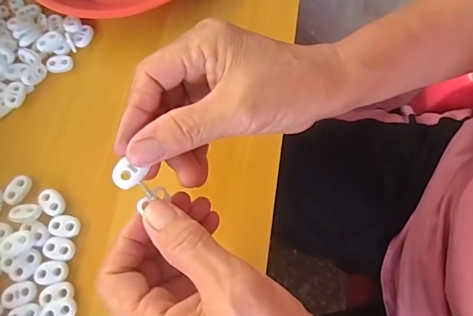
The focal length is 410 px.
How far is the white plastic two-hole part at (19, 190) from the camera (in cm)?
30.9
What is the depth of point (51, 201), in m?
0.303
